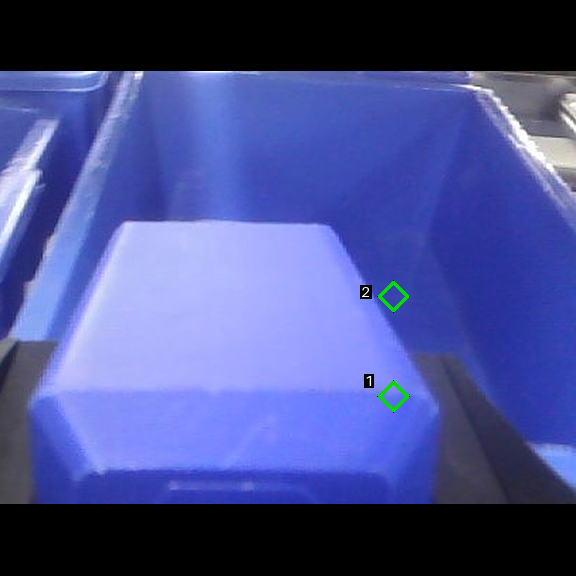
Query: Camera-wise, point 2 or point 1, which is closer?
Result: point 1
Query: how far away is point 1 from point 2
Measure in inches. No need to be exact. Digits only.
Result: 24
